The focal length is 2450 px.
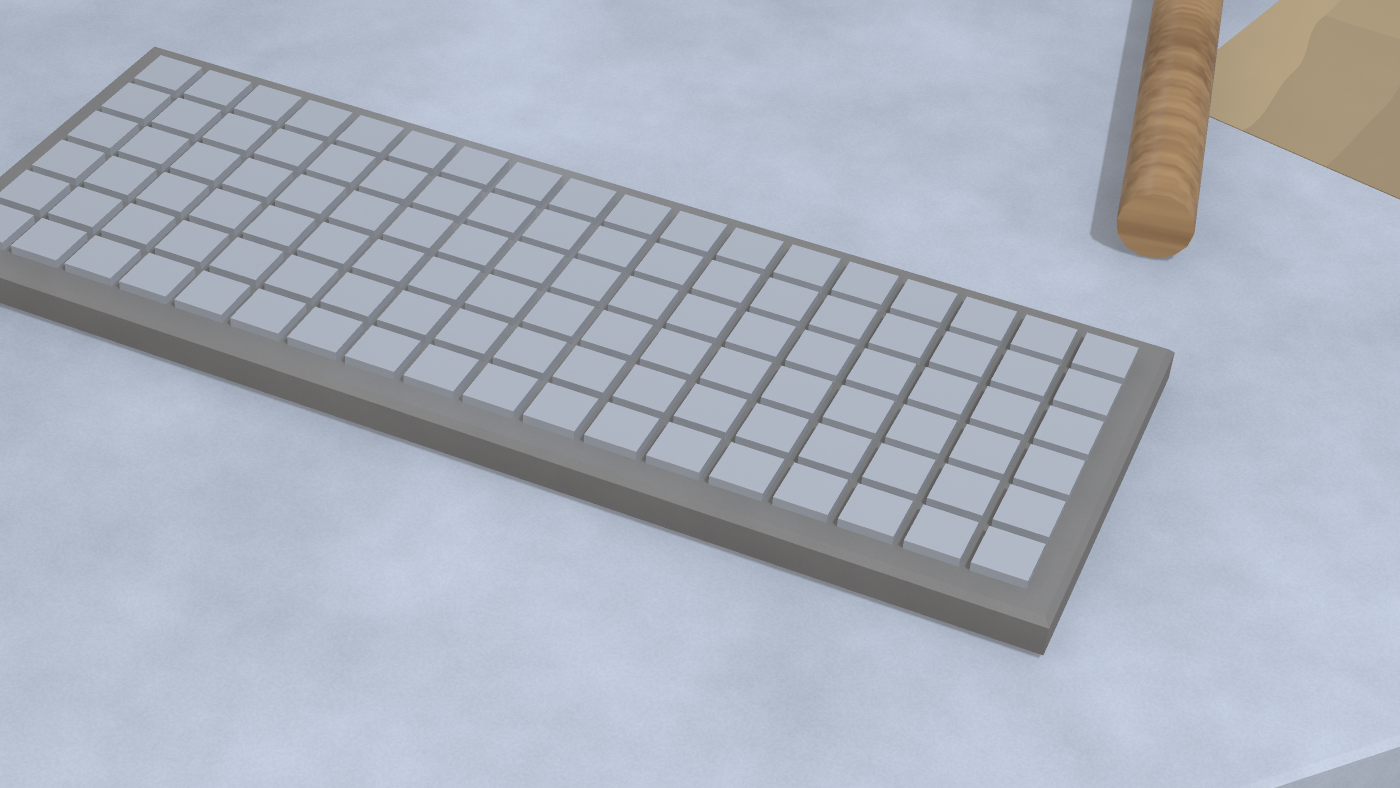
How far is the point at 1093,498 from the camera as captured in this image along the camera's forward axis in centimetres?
68.1

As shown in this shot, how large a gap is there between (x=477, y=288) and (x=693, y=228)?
0.242 feet

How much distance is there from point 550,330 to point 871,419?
99 mm

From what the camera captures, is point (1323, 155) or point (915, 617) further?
point (1323, 155)

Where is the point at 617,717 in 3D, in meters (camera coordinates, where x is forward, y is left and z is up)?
(0.626, 0.021, -0.083)

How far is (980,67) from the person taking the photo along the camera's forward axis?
2.877ft

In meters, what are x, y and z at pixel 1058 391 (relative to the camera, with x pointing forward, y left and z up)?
(0.711, -0.104, 0.001)

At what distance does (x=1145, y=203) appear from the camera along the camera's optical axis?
78.0 centimetres

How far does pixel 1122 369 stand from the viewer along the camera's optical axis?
72.1cm

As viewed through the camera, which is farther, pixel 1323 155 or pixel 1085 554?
pixel 1323 155

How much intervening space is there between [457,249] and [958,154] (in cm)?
18.7

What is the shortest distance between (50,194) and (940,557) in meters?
0.302

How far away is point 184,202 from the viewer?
757mm

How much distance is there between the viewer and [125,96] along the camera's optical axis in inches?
31.49

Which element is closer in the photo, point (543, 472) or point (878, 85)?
point (543, 472)

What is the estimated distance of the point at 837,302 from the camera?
73.8 centimetres

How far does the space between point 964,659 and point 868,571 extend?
35mm

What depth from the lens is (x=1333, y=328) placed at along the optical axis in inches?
30.33

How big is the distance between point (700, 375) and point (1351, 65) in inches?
12.56

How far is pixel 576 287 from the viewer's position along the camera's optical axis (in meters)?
0.736

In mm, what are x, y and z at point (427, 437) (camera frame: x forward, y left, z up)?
(696, 77, -12)
